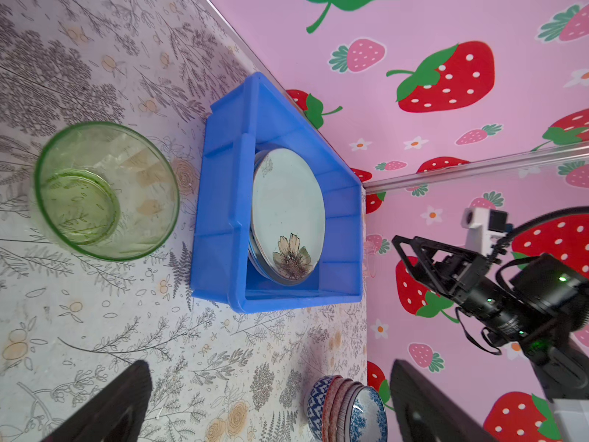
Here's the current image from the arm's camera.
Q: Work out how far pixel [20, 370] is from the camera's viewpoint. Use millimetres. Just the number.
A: 159
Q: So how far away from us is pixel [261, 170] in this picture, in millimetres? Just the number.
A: 359
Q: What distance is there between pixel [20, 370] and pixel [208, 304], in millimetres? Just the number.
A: 173
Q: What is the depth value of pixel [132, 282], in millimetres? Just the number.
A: 233
